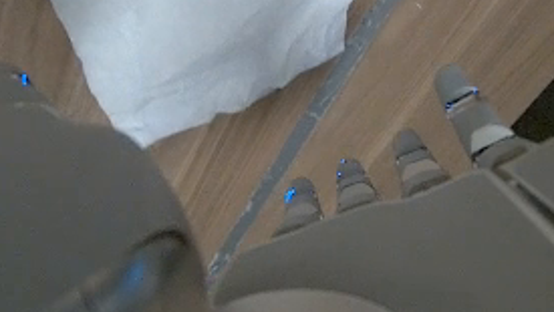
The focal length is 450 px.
[request] How far would I have to move to get from pixel 544,81 to pixel 186,119 in a straight line (cm)?
[reply] 36.1
[request] From this vantage point, how far off is pixel 544,81 (cm)?
[reply] 42.7
[request] how far apart pixel 323,29 and pixel 236,61
I need it in cm.
[reply] 5.6
[request] Estimate the true distance between pixel 387,9 and pixel 83,31. I need it in cm.
[reply] 17.7
[request] What distance separates pixel 387,9 from the camera (cm)?
[reply] 27.5
[request] Tell me how far into the scene pixel 83,31 sits, measured from the camera. I need it in cm.
[reply] 20.5
[request] distance camera pixel 146,99
I need it in cm.
[reply] 24.1
[request] i need the depth for pixel 186,119
I need it in cm.
[reply] 26.2
